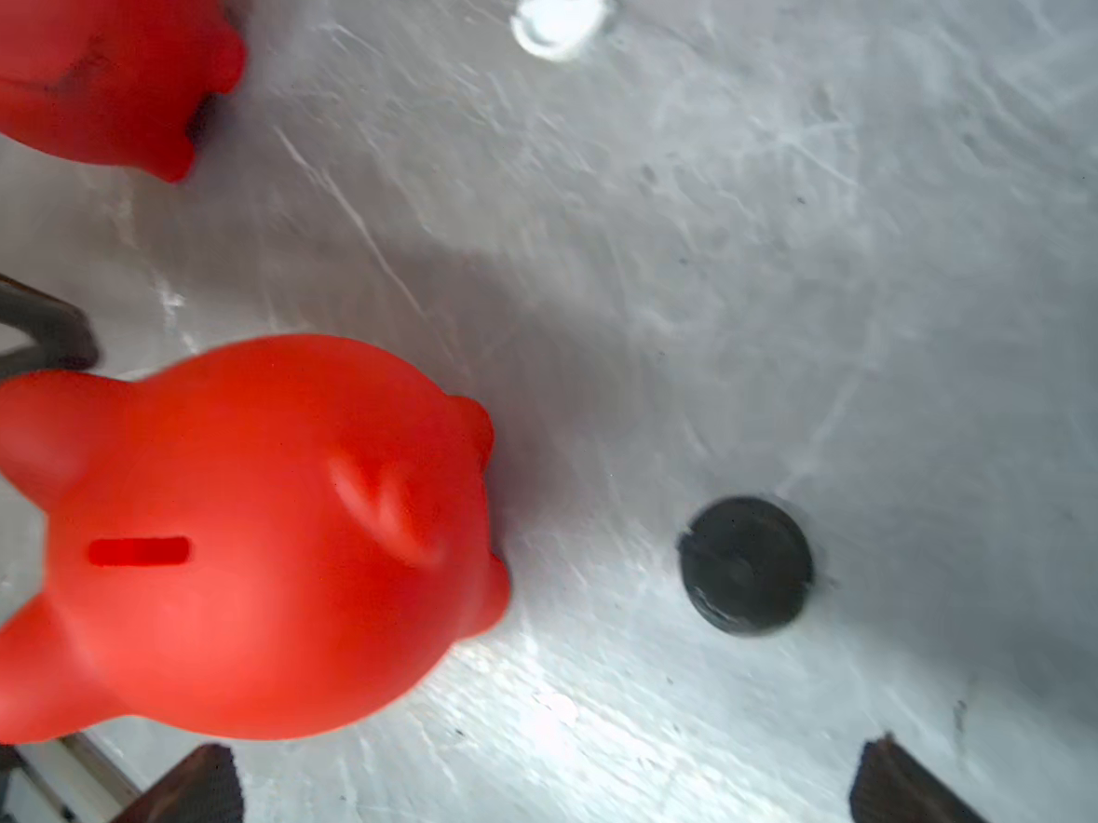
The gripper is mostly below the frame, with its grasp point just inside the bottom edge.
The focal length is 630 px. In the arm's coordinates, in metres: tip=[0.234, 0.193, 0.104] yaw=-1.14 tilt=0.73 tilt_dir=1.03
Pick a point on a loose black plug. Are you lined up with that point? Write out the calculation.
Loose black plug: at (745, 564)
Where the gripper would land if it went straight down: (700, 652)
Error right in the image: about 0.014 m
Error up in the image: about 0.024 m
Image right, in the arm's axes = (cos(yaw), sin(yaw)) = (cos(-1.14), sin(-1.14)) = (0.418, -0.909)
Image up, in the arm's axes = (-sin(yaw), cos(yaw)) = (0.909, 0.418)
Move = error right * image right + error up * image up = 0.014 * (0.418, -0.909) + 0.024 * (0.909, 0.418) = (0.028, -0.003) m
Target = tip + move = (0.234, 0.193) + (0.028, -0.003) = (0.262, 0.190) m
Length of the move = sqrt(0.028^2 + (-0.003)^2) = 0.028 m
Lined up (within 0.02 m)? 0.028 >= 0.02, so no
